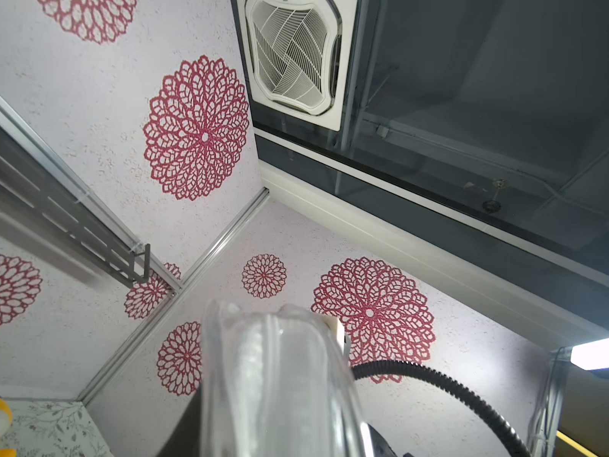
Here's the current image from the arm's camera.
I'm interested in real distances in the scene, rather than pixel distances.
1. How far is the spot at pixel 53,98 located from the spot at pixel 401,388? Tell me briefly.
Estimated: 1.005 m.
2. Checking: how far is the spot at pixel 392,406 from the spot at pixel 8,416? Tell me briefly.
Straight line: 0.834 m.
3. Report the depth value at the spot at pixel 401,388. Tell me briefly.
Around 0.763 m.
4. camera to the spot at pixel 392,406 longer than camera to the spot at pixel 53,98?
Yes
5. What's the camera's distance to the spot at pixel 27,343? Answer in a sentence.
It's 0.509 m away.
